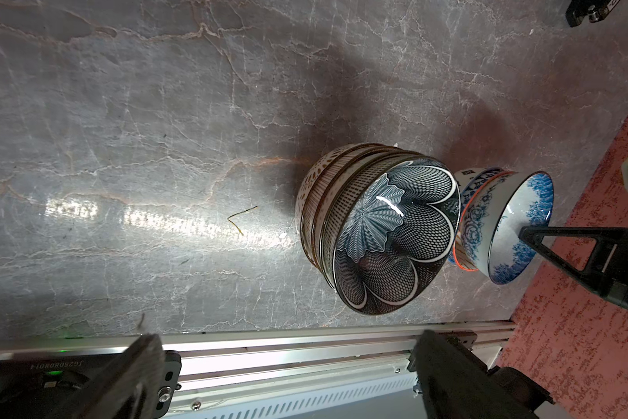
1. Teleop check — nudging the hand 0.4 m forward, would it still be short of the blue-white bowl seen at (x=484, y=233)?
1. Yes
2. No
2.
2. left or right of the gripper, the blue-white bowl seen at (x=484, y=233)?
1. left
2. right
2.
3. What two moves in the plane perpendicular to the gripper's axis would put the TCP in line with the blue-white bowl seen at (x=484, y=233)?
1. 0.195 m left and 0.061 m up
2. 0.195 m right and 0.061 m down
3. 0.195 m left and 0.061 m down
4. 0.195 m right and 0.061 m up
2.
